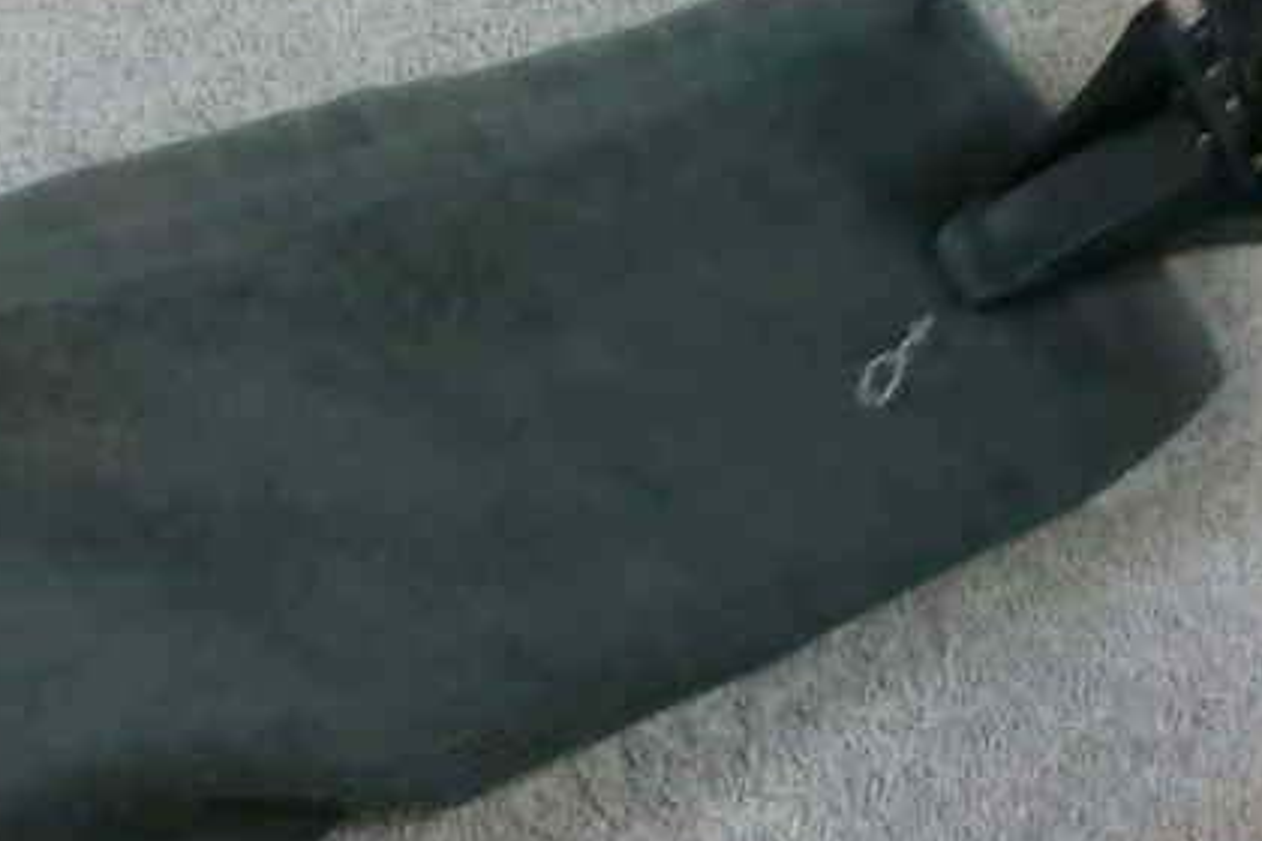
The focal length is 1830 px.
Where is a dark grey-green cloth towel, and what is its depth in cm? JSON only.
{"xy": [244, 488], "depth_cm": 34.3}
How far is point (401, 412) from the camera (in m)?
0.36
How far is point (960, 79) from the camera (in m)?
0.45
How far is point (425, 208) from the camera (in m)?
0.38
